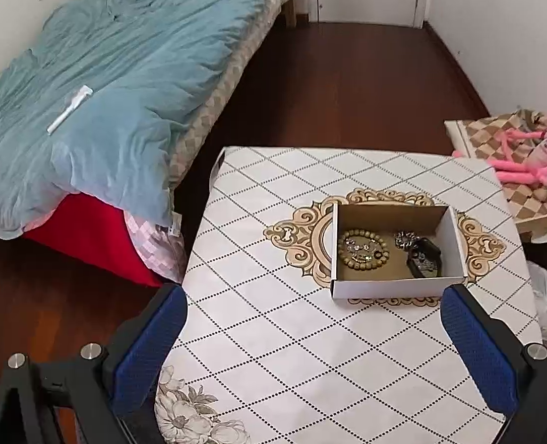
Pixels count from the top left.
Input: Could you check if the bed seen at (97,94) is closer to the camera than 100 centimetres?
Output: Yes
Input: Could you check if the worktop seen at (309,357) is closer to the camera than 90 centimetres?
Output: Yes
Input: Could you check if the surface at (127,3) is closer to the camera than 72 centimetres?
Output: No
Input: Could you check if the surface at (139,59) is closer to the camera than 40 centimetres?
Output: No
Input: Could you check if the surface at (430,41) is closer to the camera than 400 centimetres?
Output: Yes
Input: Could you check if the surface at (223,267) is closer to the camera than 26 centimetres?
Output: No
